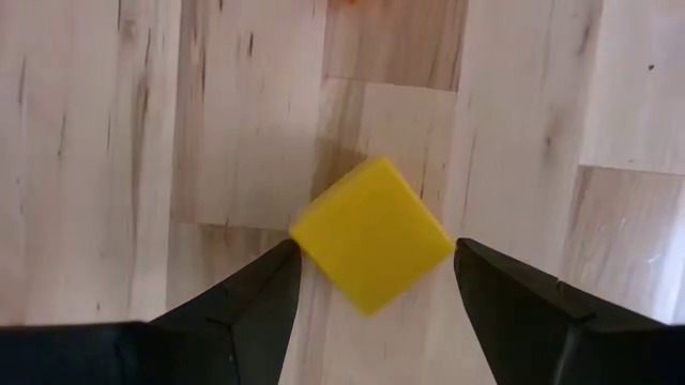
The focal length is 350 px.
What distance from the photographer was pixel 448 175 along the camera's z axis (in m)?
0.115

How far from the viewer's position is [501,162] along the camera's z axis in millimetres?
115

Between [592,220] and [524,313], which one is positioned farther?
[592,220]

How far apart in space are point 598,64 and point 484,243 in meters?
0.070

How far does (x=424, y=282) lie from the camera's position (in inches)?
4.64

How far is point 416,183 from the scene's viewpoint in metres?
0.114

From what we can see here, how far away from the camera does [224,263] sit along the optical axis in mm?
114

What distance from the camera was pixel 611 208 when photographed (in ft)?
0.390

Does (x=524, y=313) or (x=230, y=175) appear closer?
(x=524, y=313)

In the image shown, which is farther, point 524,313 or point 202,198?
point 202,198

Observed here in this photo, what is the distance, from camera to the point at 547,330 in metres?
0.064

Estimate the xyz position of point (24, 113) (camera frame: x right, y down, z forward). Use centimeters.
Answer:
(-10.0, -2.4, 10.6)

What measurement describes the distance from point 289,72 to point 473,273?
0.080m

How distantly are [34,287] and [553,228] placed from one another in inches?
6.81

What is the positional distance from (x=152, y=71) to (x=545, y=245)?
0.140 m

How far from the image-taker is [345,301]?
117mm

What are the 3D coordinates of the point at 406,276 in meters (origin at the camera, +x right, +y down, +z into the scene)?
(0.014, 0.021, 0.087)
